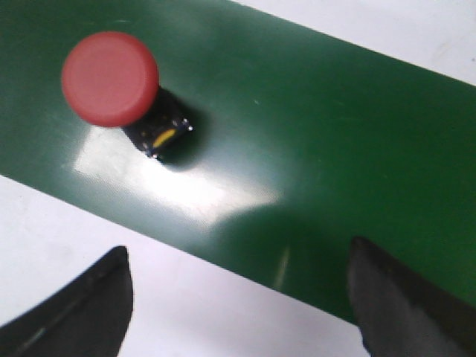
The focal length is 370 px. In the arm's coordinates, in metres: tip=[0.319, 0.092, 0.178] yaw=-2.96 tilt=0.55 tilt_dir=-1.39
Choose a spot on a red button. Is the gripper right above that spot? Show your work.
Red button: at (112, 82)
Spot straight below the gripper: (244, 257)
Offset right in the image ≈ -0.048 m
Offset up in the image ≈ 0.068 m
Image right, in the arm's axes = (cos(yaw), sin(yaw)) = (cos(-2.96), sin(-2.96)) = (-0.984, -0.181)
Image up, in the arm's axes = (-sin(yaw), cos(yaw)) = (0.181, -0.984)
Move = offset right * image right + offset up * image up = -0.048 * (-0.984, -0.181) + 0.068 * (0.181, -0.984) = (0.060, -0.058) m
Target = tip + move = (0.319, 0.092) + (0.060, -0.058) = (0.379, 0.034) m
Length of the move = sqrt(0.060^2 + (-0.058)^2) = 0.083 m
Lined up (within 0.02 m)? 0.083 >= 0.02, so no
